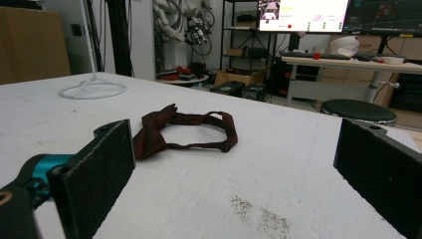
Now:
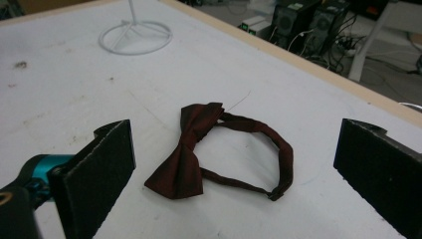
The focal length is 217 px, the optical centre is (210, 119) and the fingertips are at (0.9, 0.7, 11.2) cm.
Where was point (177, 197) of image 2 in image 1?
[146, 155]
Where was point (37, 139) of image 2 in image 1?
out of view
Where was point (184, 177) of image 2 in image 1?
[150, 141]
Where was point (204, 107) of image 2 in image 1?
[160, 111]
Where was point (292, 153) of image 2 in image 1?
[231, 118]
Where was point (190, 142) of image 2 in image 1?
[153, 125]
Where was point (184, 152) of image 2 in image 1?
[149, 129]
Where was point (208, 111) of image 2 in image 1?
[164, 109]
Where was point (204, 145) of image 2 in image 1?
[164, 134]
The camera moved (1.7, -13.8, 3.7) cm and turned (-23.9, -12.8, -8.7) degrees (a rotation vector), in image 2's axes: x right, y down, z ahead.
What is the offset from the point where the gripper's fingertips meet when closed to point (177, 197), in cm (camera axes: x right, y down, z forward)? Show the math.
In image 1: (146, 155)
Lens distortion: small
With the camera's turn undone = (146, 155) rotated by (23.9, 12.8, 8.7) degrees = (198, 57)
Disparity in y = 57 - 197 = -140 px
Pixels from centre = 57 - 119 = -62 px
Depth = (focal length * move down - pixels from centre * move ahead) / disparity = (217 * (-13.8) - (-62) * 3.7) / (-140) = (-2994.6 - (-229.4)) / (-140) = -2765.2 / (-140) = 19.8 cm
Right of the camera = (x - centre x) * depth / focal length = (177 - 210) * 19.8 / 217 = -3.0 cm
Down from the camera = (y - centre y) * depth / focal length = (197 - 119) * 19.8 / 217 = 7.1 cm
Offset = (right, down, depth) - fingertips = (-3.0, 7.1, 19.8) - (0.9, 0.7, 11.2) = (-3.9, 6.4, 8.6) cm
Between the fingers? no
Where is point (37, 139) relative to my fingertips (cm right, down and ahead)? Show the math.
In image 1: out of view, so can't triangulate
Depth by eye ≈ 24.7 cm
Right of the camera ≈ -20.0 cm
Down from the camera ≈ 2.4 cm
Offset = (right, down, depth) - fingertips = (-20.0, 2.4, 24.7) - (0.9, 0.7, 11.2) = (-20.9, 1.7, 13.5) cm
Between the fingers? no
